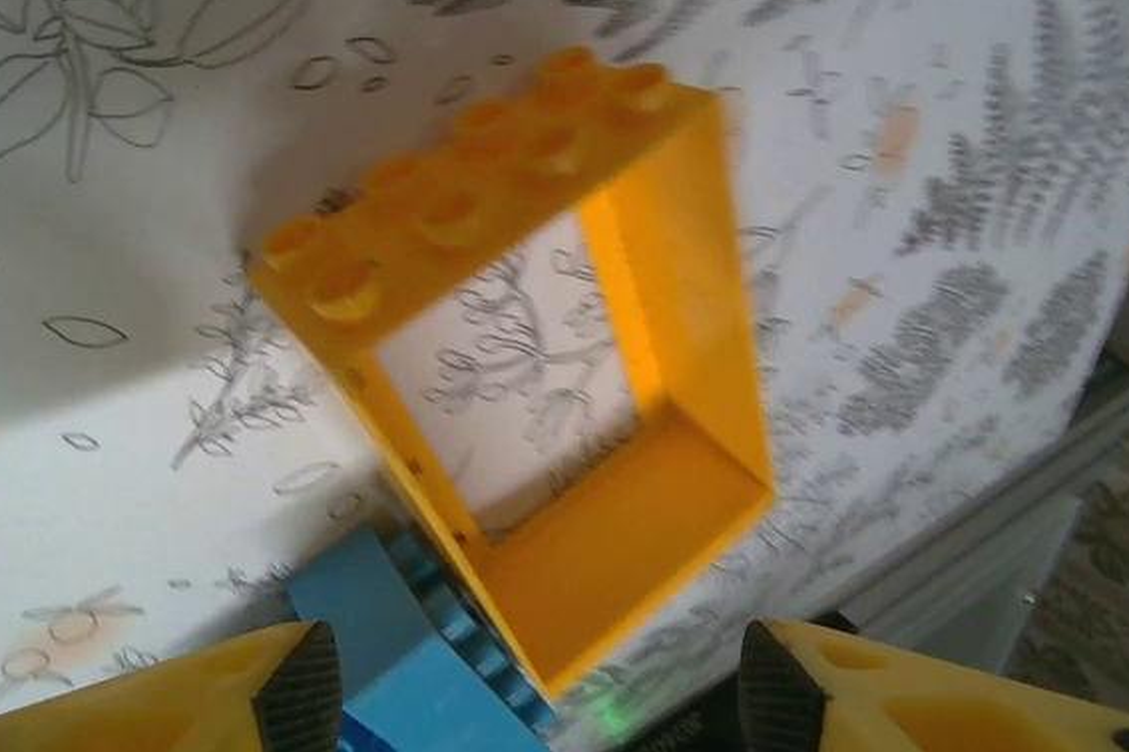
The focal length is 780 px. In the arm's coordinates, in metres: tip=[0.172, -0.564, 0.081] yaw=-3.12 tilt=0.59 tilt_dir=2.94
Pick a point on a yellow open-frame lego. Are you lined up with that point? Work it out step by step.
Yellow open-frame lego: pixel (687, 313)
Spot straight below the gripper: (350, 421)
Gap right in the image ~ 0.060 m
Gap up in the image ~ 0.011 m
Image right, in the arm's axes = (cos(yaw), sin(yaw)) = (cos(-3.12), sin(-3.12)) = (-1.000, -0.022)
Image up, in the arm's axes = (-sin(yaw), cos(yaw)) = (0.022, -1.000)
Move = gap right * image right + gap up * image up = 0.060 * (-1.000, -0.022) + 0.011 * (0.022, -1.000) = (-0.060, -0.012) m
Goal = tip + move = (0.172, -0.564) + (-0.060, -0.012) = (0.112, -0.576) m
Length of the move = sqrt((-0.060)**2 + (-0.012)**2) = 0.061 m
Lined up (within 0.02 m)? 0.061 >= 0.02, so no
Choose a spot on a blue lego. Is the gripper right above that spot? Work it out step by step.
Blue lego: pixel (429, 661)
Spot straight below the gripper: (350, 421)
Gap right in the image ~ -0.004 m
Gap up in the image ~ -0.031 m
Image right, in the arm's axes = (cos(yaw), sin(yaw)) = (cos(-3.12), sin(-3.12)) = (-1.000, -0.022)
Image up, in the arm's axes = (-sin(yaw), cos(yaw)) = (0.022, -1.000)
Move = gap right * image right + gap up * image up = -0.004 * (-1.000, -0.022) + (-0.031) * (0.022, -1.000) = (0.003, 0.031) m
Goal = tip + move = (0.172, -0.564) + (0.003, 0.031) = (0.175, -0.533) m
Length of the move = sqrt(0.003**2 + 0.031**2) = 0.031 m
Lined up (within 0.02 m)? 0.031 >= 0.02, so no
